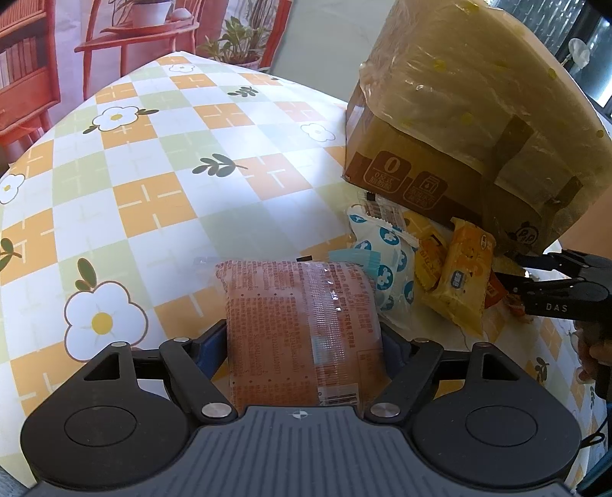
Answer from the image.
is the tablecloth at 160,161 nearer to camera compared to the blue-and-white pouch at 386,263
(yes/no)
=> no
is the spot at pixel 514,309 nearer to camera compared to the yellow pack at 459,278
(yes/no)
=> no
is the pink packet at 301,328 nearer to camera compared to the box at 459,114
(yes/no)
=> yes
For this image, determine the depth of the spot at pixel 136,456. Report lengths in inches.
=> 1.6 inches
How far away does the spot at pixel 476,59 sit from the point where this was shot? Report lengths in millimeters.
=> 147 millimeters
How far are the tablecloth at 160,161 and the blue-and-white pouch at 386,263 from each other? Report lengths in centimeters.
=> 20.4 centimeters
